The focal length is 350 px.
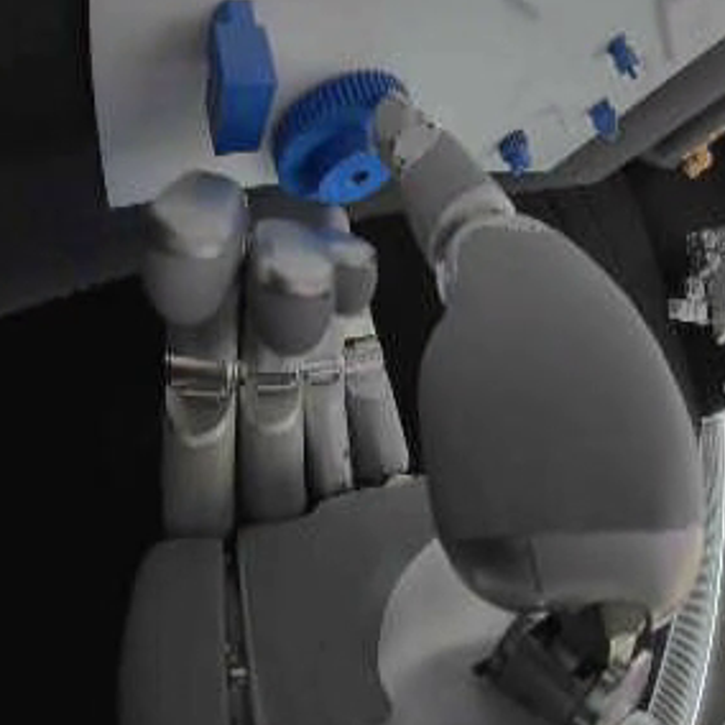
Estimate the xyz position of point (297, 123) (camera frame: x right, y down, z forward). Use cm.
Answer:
(-2.4, -6.4, 10.4)

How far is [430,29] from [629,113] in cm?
33.6

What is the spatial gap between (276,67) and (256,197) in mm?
85

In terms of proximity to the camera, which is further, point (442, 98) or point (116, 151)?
point (442, 98)

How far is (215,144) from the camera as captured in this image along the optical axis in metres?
0.071

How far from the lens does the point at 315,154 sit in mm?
115

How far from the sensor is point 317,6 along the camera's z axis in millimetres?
71

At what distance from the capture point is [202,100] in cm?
8.7

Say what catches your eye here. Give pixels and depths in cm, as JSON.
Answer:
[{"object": "gear", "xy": [338, 136], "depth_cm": 11.0}, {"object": "blue block", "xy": [238, 70], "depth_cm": 5.9}]

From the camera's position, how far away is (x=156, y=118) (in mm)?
85

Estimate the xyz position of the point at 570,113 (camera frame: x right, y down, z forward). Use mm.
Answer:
(153, -144, 191)

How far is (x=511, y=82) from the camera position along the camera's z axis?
13.6 cm

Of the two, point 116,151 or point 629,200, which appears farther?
point 629,200

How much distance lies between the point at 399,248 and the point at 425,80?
2.249ft

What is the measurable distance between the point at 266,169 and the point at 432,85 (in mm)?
78

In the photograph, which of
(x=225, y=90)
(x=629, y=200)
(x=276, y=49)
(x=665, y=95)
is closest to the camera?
(x=225, y=90)

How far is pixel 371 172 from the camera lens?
126 mm

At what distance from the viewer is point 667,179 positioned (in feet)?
5.497
